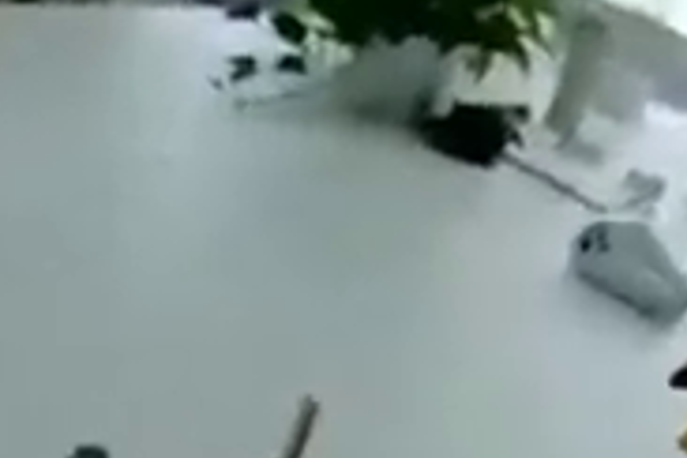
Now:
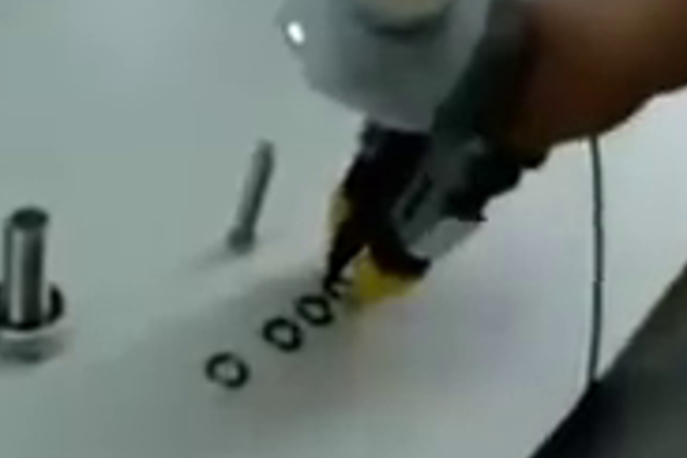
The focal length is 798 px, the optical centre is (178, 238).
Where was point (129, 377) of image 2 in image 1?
out of view
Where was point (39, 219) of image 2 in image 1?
[100, 457]
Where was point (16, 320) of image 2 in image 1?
out of view
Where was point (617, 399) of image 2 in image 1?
out of view
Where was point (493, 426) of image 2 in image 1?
out of view
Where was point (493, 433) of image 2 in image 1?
out of view
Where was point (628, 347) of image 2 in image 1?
out of view
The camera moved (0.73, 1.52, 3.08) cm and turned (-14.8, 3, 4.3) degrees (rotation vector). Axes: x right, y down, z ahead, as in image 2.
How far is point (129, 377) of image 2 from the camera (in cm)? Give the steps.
Same point in image 1: out of view, so can't triangulate
Depth by eye: about 33.8 cm
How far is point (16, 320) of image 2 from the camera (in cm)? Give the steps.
Same point in image 1: out of view, so can't triangulate
Depth by eye: about 32.7 cm
